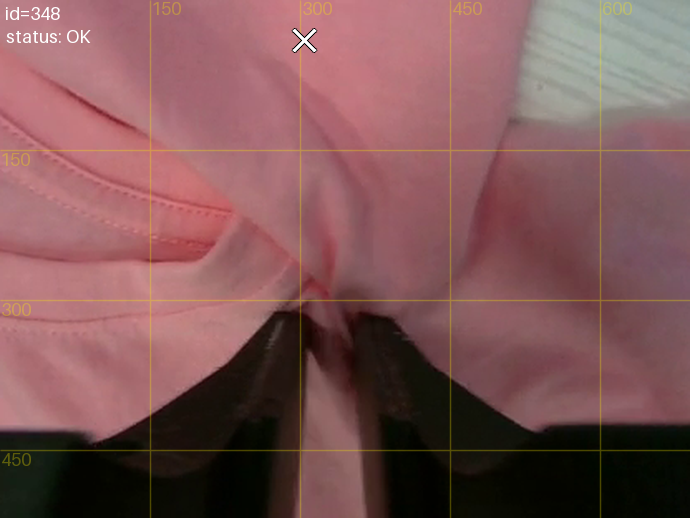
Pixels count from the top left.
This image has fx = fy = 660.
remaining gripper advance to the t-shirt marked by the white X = 32mm
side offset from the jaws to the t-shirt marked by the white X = left: 5mm
